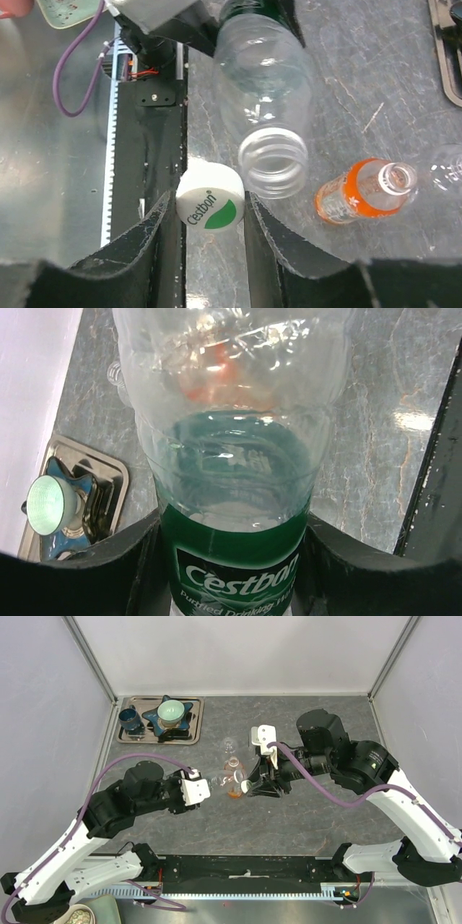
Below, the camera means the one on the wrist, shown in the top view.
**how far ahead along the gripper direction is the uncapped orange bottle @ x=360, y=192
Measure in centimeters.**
Roughly 10.5 cm

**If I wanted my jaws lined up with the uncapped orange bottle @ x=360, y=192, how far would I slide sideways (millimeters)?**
151 mm right

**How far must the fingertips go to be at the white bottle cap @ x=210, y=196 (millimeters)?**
Roughly 16 mm

